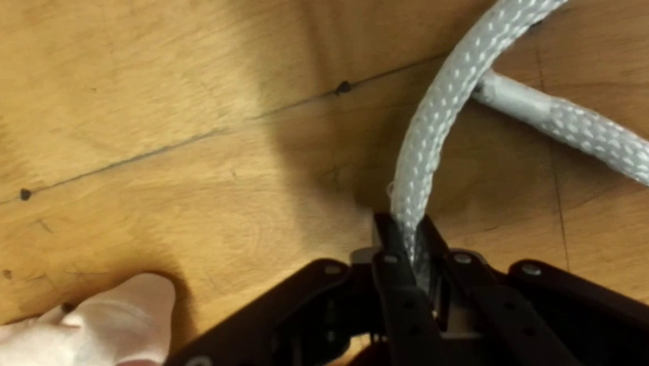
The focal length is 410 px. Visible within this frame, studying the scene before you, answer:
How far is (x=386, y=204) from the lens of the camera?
0.563ft

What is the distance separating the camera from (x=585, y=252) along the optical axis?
175 mm

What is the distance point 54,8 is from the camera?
150 millimetres

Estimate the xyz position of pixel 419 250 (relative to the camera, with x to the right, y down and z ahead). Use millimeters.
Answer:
(36, 25, 154)

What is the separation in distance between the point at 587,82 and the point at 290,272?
140 mm

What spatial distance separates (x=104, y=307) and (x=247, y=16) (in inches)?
4.94

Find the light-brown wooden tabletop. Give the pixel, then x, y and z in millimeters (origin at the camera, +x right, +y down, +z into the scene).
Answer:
(191,92), at (-51, -35, 159)

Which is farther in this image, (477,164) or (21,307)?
(21,307)

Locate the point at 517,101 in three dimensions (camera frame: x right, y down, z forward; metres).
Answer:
(0.068, -0.029, 0.145)

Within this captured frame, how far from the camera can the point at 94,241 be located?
0.188m

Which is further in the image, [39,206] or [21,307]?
[21,307]

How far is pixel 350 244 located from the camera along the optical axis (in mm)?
180

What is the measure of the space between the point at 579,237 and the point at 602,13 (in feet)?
0.287

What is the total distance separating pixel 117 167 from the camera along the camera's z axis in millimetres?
173

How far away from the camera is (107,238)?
187mm

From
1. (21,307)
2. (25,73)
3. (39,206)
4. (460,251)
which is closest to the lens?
(460,251)

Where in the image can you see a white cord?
(434, 115)

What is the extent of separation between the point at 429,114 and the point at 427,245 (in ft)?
0.147

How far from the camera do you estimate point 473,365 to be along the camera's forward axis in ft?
0.283
